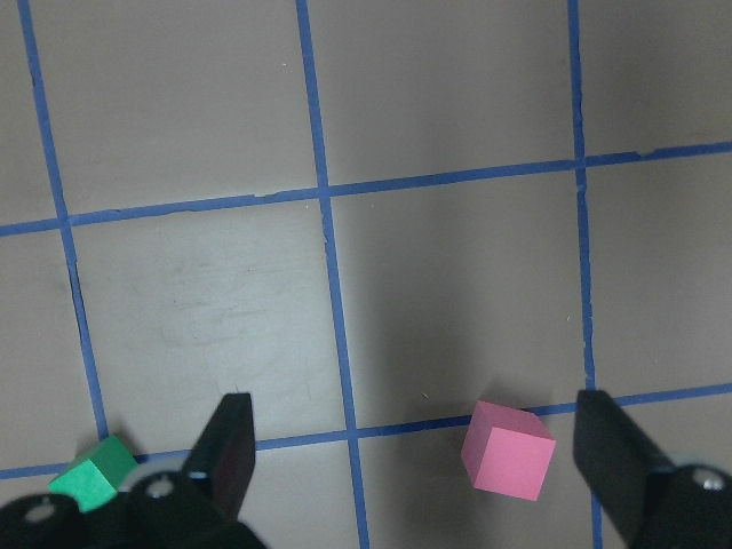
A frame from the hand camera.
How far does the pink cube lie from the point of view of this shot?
about 47.4 cm
